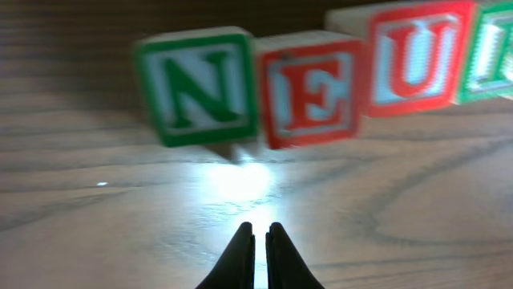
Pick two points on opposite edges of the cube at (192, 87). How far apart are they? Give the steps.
True size ≈ 2.8 cm
Opposite edges: (144, 93), (253, 80)
Size in the image = √((253 − 144)² + (93 − 80)²) = 110 px
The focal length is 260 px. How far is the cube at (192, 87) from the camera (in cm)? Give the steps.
Depth = focal length × true size ÷ size in the image = 260 × 2.8 ÷ 110 = 6.6 cm
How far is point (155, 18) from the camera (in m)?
0.086
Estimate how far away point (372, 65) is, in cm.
7.1
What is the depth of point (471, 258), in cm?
17.1
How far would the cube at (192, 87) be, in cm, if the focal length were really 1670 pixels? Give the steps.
Depth = focal length × true size ÷ size in the image = 1670 × 2.8 ÷ 110 = 42.5 cm
